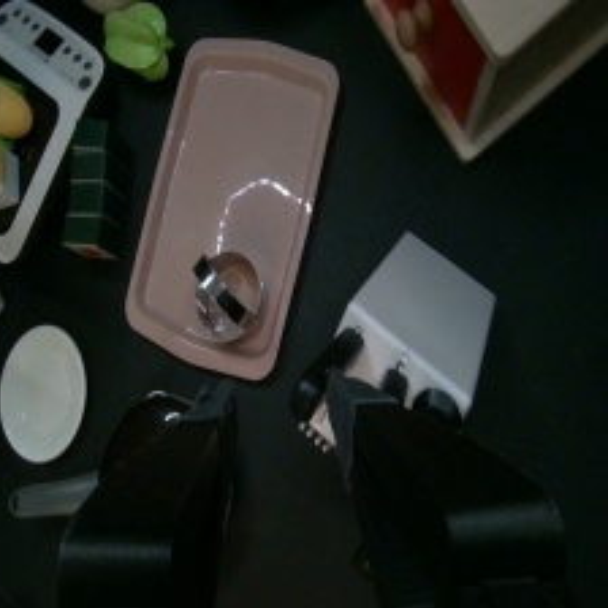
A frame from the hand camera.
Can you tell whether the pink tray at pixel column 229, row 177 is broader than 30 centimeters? no
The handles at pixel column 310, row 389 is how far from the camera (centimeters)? Looks like 17 centimeters.
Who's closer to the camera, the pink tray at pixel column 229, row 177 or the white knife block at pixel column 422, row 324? Going with the white knife block.
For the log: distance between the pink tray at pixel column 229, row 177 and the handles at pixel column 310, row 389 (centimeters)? Straight line: 25 centimeters.
